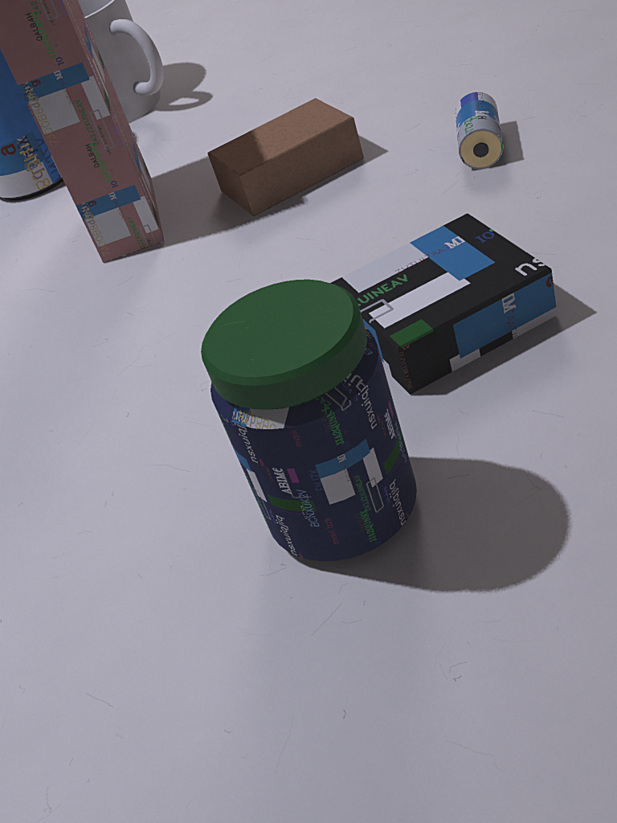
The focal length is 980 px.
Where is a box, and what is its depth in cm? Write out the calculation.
Location: (286, 155)
Opposite edges: (221, 189), (354, 121)
Apparent size = sqrt((354 - 221)**2 + (189 - 121)**2) = 149 px
Real size ~ 9.7 cm
Depth = focal length * real size / apparent size = 980 * 9.7 / 149 = 63.8 cm
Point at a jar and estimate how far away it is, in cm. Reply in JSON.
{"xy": [311, 418], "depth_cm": 33.6}
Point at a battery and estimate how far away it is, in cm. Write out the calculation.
Location: (478, 130)
Opposite edges: (457, 132), (500, 128)
Apparent size = sqrt((500 - 457)**2 + (132 - 128)**2) = 43 px
Real size ~ 2.5 cm
Depth = focal length * real size / apparent size = 980 * 2.5 / 43 = 57.0 cm
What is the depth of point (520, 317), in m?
0.456
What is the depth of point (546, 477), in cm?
39.4
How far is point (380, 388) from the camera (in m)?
0.353
